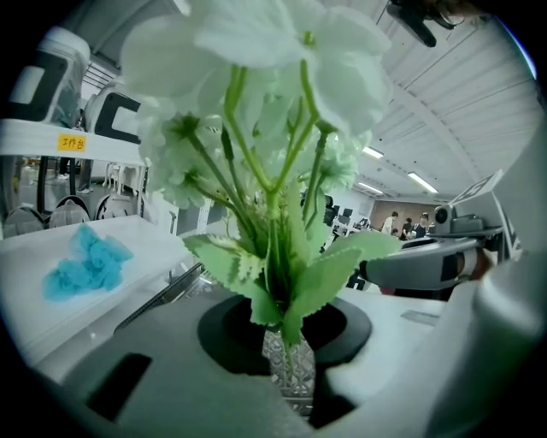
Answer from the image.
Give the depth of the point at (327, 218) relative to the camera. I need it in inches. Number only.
66.1
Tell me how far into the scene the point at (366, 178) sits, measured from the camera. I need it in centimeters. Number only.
432.3
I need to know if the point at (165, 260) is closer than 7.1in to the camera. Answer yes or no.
no
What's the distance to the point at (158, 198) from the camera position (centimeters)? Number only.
71.0
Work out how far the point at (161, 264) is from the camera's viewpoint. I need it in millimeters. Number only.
403
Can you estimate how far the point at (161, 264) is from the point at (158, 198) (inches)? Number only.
22.5
